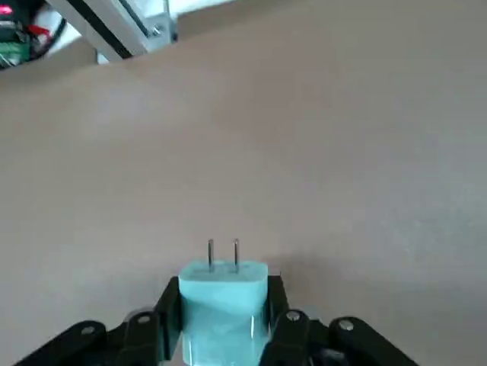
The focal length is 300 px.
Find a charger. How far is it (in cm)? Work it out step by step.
Position in the image: (224, 293)
Edge pixels: (181, 302), (265, 302)
Size in pixels = 265 − 181 = 84 px
Real size ≈ 3.6 cm
Distance = focal length × real size / size in pixels = 300 × 3.6 / 84 = 12.9 cm
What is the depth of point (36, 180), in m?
0.263
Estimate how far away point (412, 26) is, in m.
0.222
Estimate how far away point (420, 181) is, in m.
0.195
